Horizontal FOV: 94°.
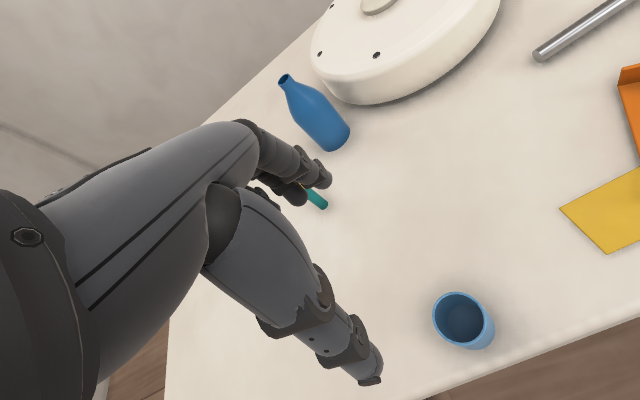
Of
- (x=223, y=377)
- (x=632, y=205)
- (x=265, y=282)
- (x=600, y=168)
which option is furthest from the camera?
(x=223, y=377)

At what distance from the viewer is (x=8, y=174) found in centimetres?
206.5

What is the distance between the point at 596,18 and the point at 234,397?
712mm

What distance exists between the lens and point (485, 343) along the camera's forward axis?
289 millimetres

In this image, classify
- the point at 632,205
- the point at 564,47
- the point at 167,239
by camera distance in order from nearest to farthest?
the point at 167,239 → the point at 632,205 → the point at 564,47

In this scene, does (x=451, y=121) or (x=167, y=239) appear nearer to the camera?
(x=167, y=239)

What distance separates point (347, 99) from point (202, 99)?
7.350 feet

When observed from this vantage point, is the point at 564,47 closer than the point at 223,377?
Yes

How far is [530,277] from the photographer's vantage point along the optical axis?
1.011 ft

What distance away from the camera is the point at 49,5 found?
1.799 metres

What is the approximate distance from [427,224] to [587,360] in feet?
2.465

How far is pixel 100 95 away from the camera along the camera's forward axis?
2.236m

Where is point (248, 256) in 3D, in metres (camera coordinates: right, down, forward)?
(-0.021, 0.016, 0.086)

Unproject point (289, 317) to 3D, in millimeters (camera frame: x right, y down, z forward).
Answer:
(-10, 40, 100)

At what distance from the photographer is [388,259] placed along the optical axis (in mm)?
405

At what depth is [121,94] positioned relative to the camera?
7.442 ft

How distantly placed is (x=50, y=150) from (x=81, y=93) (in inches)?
24.27

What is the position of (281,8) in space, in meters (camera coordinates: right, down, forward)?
(-0.275, -1.369, 2.125)

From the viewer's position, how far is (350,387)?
0.360 metres

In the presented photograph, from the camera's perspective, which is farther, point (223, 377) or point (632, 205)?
point (223, 377)

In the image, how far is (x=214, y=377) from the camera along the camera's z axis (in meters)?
0.485

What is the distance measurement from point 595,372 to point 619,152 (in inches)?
29.31

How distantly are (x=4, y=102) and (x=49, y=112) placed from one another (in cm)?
24.4
